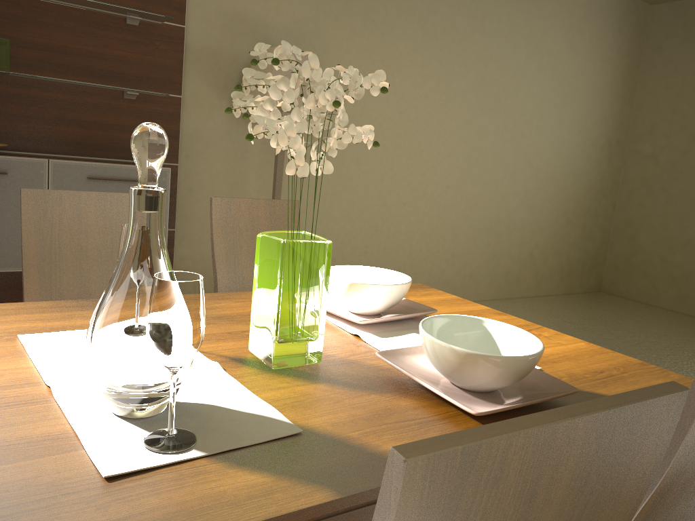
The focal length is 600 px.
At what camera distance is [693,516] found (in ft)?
3.35

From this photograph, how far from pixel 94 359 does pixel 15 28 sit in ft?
9.67

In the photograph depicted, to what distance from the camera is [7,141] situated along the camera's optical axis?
3.17 meters

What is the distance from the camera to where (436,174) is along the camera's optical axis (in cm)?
494

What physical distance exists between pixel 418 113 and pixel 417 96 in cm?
13

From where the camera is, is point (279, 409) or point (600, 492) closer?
point (600, 492)

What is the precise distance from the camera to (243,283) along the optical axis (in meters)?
2.11

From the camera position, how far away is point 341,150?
4.38m

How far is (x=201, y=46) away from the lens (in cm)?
367

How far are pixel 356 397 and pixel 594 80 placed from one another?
18.7 ft

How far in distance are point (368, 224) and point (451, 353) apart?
11.9 feet

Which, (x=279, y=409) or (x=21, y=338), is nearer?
(x=279, y=409)

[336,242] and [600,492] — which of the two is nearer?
[600,492]

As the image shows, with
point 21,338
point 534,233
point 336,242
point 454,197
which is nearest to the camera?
point 21,338

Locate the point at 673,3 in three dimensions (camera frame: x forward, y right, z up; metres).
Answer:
(5.92, 3.21, 2.53)

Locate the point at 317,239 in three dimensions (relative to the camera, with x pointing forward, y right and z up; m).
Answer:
(1.14, -0.06, 0.04)

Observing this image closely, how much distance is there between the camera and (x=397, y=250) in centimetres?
487

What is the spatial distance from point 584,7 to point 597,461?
5.93 meters

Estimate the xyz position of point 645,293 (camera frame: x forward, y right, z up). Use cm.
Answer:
(619, 307, -34)

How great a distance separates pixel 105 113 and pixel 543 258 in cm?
425

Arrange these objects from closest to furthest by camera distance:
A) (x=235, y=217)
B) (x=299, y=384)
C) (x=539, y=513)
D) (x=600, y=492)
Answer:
1. (x=539, y=513)
2. (x=600, y=492)
3. (x=299, y=384)
4. (x=235, y=217)

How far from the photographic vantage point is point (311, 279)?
3.75ft

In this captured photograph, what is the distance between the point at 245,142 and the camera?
3955mm
